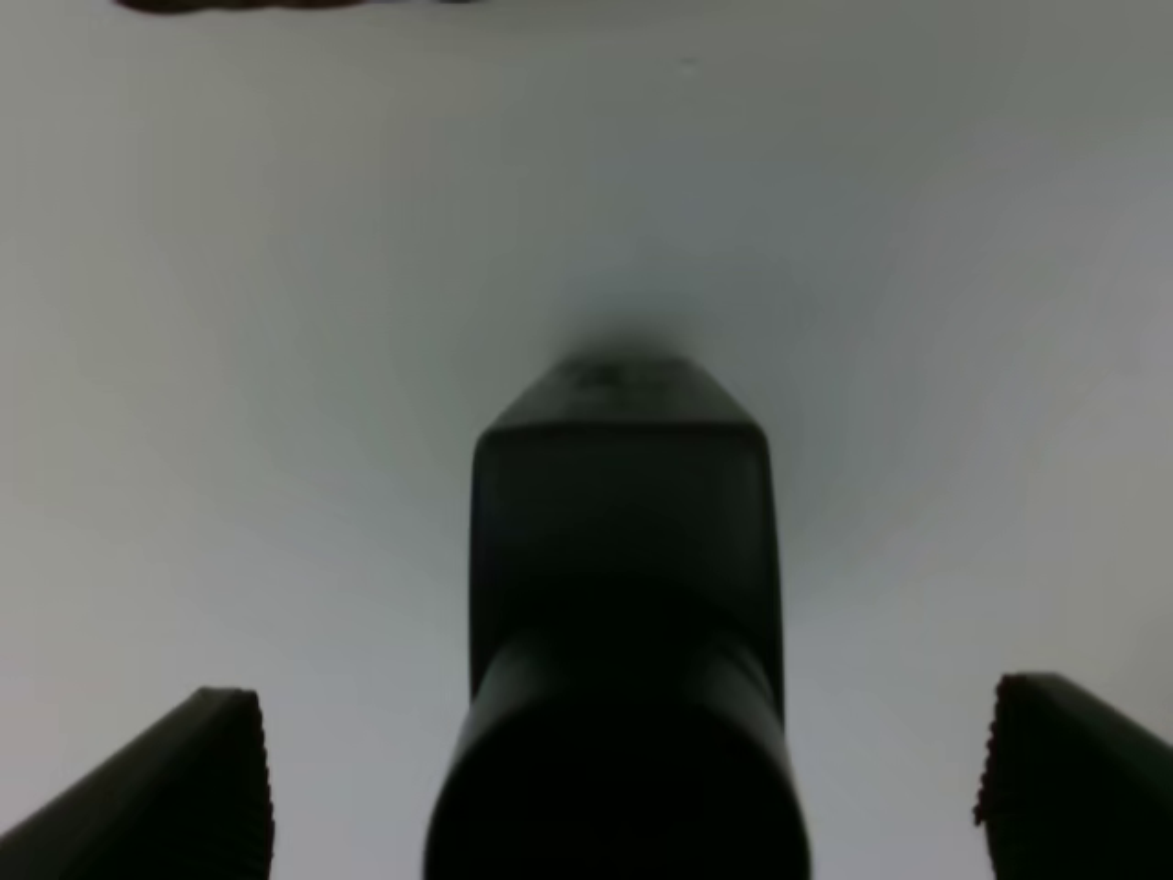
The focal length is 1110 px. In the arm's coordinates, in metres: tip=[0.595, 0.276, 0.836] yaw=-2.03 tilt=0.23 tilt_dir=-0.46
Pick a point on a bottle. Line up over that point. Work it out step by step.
Bottle: at (625, 550)
Spot straight below the gripper: (627, 718)
Offset right in the image ≈ 0.000 m
Offset up in the image ≈ 0.016 m
Image right, in the arm's axes = (cos(yaw), sin(yaw)) = (cos(-2.03), sin(-2.03)) = (-0.443, -0.896)
Image up, in the arm's axes = (-sin(yaw), cos(yaw)) = (0.896, -0.443)
Move = offset right × image right + offset up × image up = 0.000 × (-0.443, -0.896) + 0.016 × (0.896, -0.443) = (0.014, -0.007) m
Target = tip + move = (0.595, 0.276) + (0.014, -0.007) = (0.609, 0.269) m
Distance to move = √(0.014² + (-0.007)²) = 0.016 m
Lined up already (within 0.02 m)? 0.016 < 0.02, so yes
